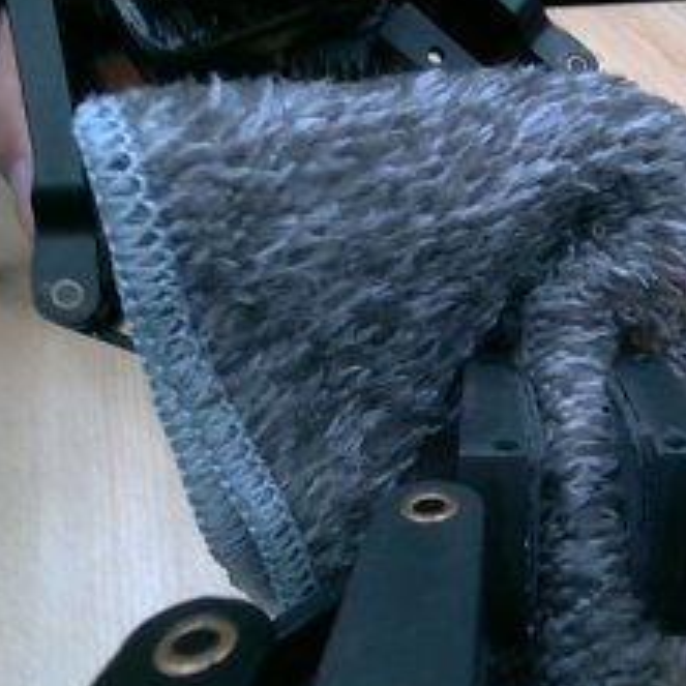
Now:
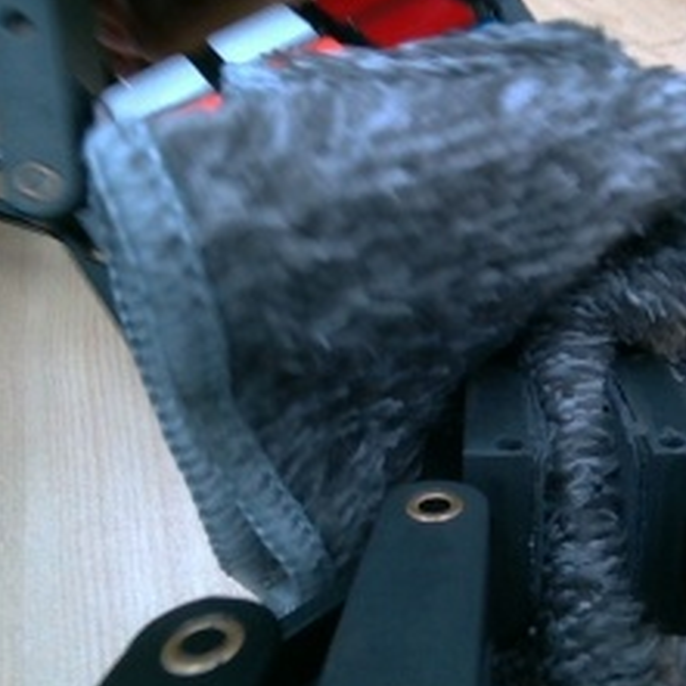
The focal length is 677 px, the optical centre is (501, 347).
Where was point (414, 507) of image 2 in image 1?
on the gripper
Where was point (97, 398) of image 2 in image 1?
[114, 434]
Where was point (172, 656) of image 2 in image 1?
on the gripper
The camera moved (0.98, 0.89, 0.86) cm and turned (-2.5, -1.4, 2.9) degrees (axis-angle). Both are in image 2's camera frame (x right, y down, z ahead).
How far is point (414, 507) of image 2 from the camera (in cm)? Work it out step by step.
Same point in image 1: it moves with the camera, so can't triangulate
Depth by eye: about 6.9 cm
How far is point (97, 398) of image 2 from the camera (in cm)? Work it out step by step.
Same point in image 1: (114, 434)
Lens distortion: small
Without the rotation = (114, 434) rotated by (2.5, 1.4, -2.9) degrees = (142, 422)
Disparity in x = 142 - 97 = 45 px
Pixels from centre = 142 - 501 = -359 px
Depth = (focal length * move right - pixels from centre * move ahead) / disparity = (677 * 0.98 - (-359) * 0.86) / 45 = (663.46 - (-308.74)) / 45 = 972.2 / 45 = 21.6 cm
